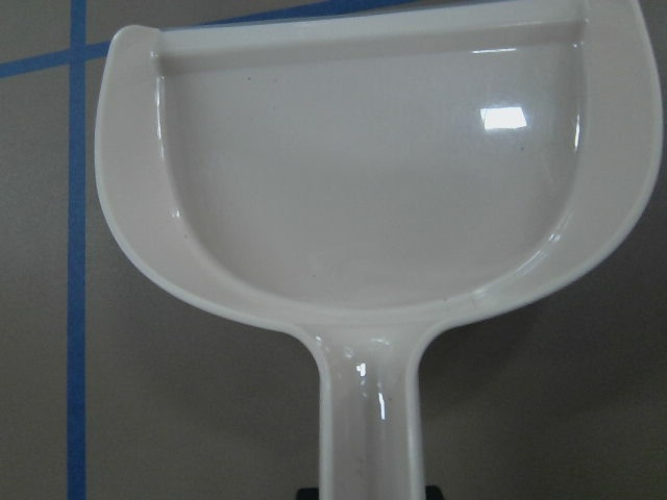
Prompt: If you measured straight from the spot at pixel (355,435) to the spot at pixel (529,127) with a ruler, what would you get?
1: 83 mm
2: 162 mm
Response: 2

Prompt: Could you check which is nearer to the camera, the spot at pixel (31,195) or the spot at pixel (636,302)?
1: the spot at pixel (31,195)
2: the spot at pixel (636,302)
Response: 2

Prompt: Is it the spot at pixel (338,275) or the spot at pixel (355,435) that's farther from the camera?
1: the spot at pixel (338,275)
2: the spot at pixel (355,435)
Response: 1

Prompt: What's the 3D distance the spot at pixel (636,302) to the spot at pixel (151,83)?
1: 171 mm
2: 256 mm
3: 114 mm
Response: 2

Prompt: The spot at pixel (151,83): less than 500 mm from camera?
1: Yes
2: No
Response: 1

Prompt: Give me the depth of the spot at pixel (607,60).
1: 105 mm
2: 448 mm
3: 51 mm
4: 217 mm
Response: 4

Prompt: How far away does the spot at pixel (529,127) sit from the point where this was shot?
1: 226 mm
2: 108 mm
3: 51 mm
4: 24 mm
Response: 1

